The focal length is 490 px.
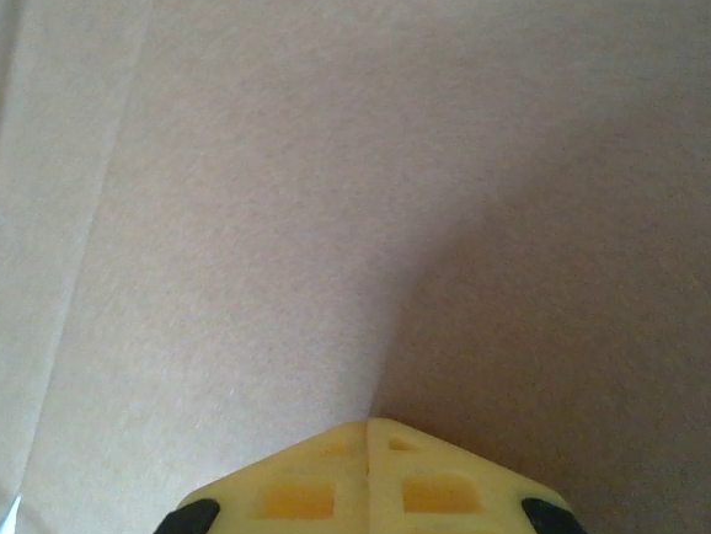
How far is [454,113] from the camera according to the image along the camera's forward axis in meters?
0.08

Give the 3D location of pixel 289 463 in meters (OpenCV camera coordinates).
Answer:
(-0.010, 0.030, 0.074)

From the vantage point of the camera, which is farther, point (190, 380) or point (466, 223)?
point (190, 380)

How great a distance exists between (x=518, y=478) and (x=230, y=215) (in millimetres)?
77

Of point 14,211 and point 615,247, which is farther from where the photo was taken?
point 14,211

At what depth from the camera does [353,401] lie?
3.84 inches

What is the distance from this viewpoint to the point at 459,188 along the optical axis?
0.278 feet

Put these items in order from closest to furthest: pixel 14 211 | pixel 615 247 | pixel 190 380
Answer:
1. pixel 615 247
2. pixel 190 380
3. pixel 14 211

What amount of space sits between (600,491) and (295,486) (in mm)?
49

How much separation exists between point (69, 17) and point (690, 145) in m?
0.15

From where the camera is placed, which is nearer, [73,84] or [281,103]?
[281,103]

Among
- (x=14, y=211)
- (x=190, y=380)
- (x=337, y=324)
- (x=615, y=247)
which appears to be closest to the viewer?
(x=615, y=247)

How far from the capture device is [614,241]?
74mm

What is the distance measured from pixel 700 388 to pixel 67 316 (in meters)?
0.15

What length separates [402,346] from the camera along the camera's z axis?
0.301ft

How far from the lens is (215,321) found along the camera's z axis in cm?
11.3

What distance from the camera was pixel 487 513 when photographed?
60mm

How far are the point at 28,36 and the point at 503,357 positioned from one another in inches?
6.05

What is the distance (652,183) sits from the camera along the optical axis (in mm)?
71

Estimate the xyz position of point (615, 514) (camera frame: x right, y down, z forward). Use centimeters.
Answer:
(4.2, 4.0, 7.7)

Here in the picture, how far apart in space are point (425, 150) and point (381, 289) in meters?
0.03

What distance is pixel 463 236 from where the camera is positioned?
3.34 inches

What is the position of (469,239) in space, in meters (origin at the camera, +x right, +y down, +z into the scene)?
(0.020, -0.005, 0.084)
